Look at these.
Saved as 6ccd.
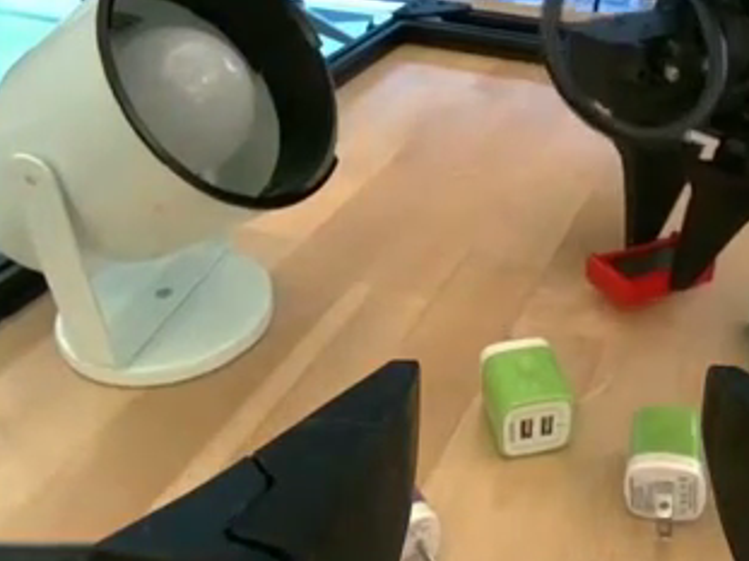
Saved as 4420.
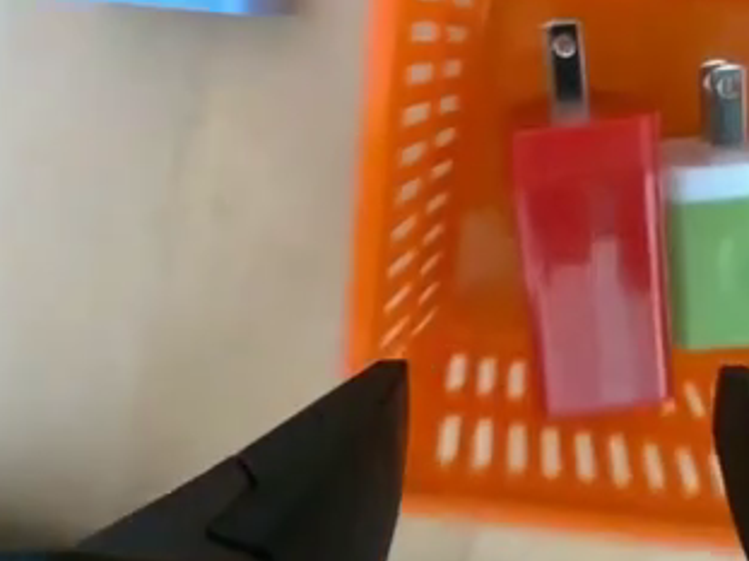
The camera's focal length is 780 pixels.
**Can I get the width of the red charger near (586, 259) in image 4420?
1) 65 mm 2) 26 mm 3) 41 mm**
2

